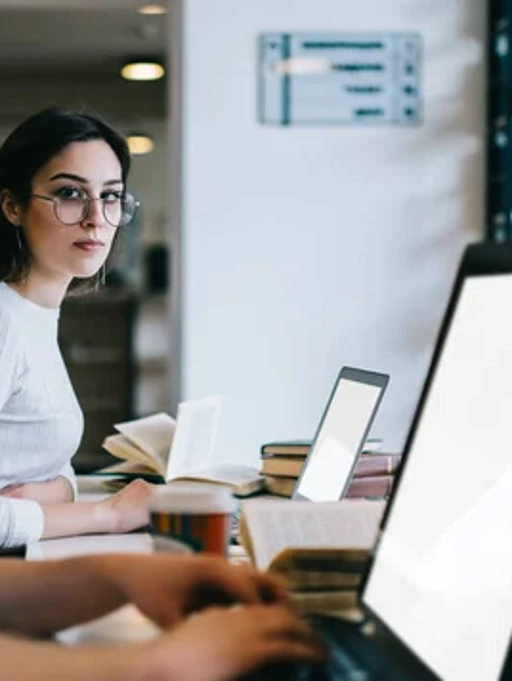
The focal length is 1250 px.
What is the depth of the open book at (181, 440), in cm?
238.3
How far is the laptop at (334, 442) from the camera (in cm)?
205.1
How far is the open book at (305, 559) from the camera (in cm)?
147.7
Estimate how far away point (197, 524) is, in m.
1.415
